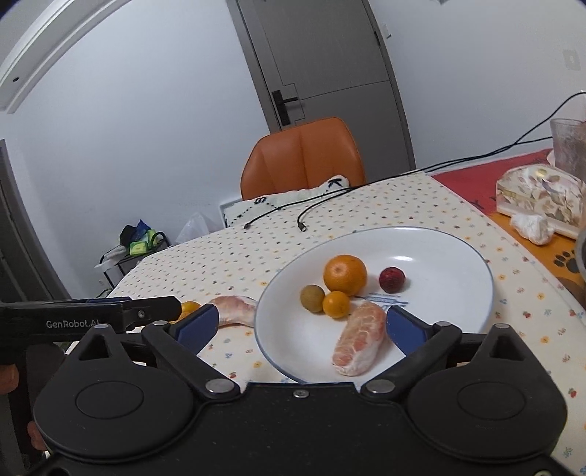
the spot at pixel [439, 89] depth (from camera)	41.1 in
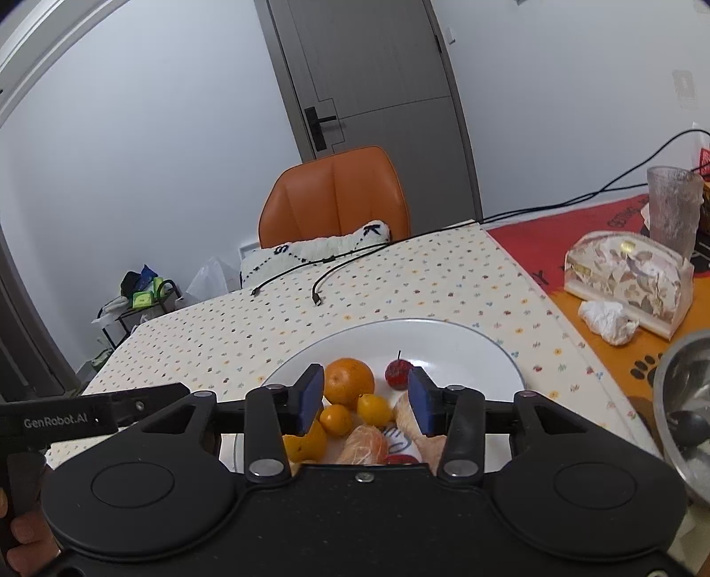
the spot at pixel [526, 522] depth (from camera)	1.5 in
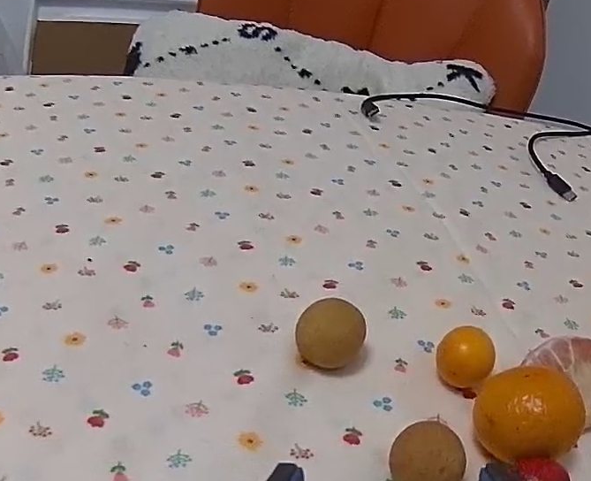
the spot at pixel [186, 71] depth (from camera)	31.3 in
